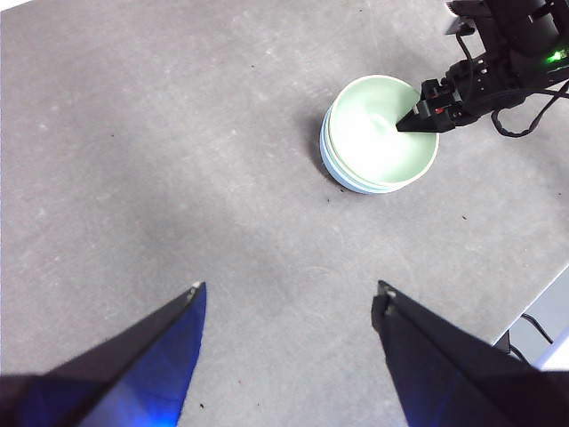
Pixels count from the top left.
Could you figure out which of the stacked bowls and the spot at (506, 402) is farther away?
The stacked bowls.
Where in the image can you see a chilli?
Not in view.
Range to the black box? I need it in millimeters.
No black box visible.
